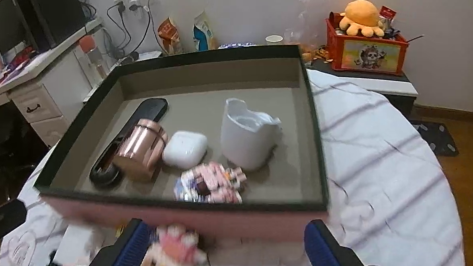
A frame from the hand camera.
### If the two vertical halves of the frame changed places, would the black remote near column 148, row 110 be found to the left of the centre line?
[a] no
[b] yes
[a] no

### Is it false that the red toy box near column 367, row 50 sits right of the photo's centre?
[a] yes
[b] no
[b] no

